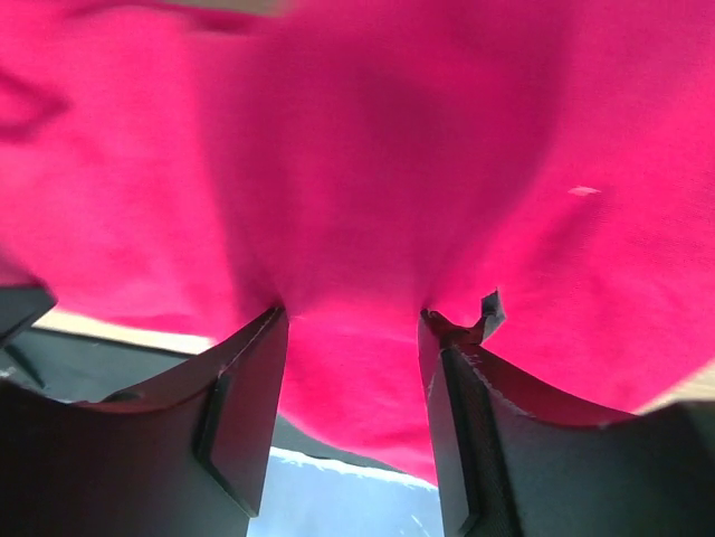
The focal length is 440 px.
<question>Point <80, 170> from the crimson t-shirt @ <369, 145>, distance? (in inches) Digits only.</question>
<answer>4.5</answer>
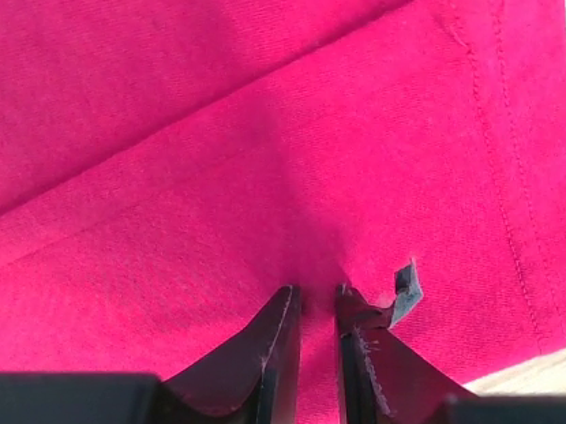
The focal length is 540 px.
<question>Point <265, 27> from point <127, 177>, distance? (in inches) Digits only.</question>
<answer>1.9</answer>
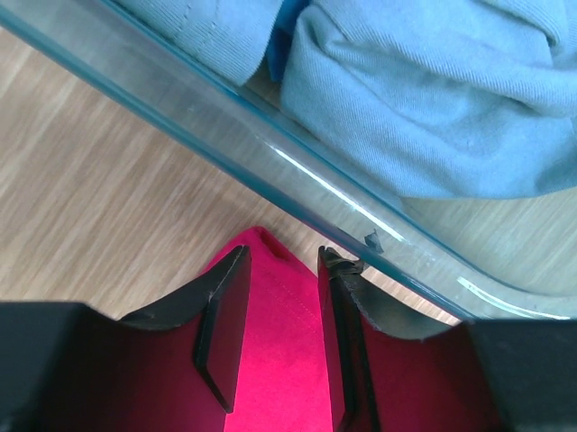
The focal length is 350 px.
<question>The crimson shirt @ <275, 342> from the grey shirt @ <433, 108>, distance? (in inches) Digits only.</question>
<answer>5.2</answer>
